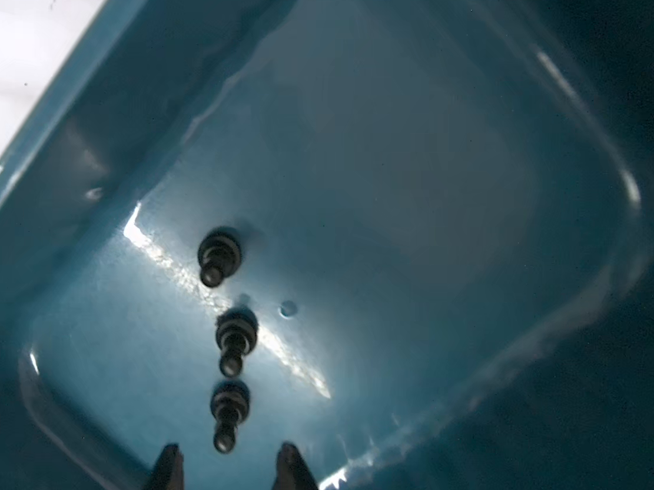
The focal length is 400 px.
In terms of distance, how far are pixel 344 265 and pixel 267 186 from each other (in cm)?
3.8

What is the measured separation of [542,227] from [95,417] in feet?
0.593

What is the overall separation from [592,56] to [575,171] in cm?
3.1

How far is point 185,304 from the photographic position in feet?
0.466

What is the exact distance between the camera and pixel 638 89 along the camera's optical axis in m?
0.132

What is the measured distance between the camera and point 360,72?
12.8cm

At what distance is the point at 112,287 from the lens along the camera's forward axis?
13.6 cm

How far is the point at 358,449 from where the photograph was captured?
16.8cm

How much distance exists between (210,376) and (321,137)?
95 millimetres

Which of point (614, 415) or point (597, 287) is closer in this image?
point (614, 415)

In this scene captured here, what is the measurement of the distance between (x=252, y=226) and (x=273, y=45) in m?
0.055

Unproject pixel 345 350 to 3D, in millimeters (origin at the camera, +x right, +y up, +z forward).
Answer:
(5, -37, 155)

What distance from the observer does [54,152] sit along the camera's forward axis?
70 millimetres

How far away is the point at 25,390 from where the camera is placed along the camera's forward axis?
13.6cm

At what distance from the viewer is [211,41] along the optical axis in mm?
108

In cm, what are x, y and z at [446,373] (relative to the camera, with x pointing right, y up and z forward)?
(4.1, -4.4, 16.2)

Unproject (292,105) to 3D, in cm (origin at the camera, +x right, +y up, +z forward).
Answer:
(-1.2, 4.2, 12.8)

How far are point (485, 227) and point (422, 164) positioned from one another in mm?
29

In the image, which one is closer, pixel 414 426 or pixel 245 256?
pixel 245 256

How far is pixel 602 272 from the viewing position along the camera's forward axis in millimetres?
155
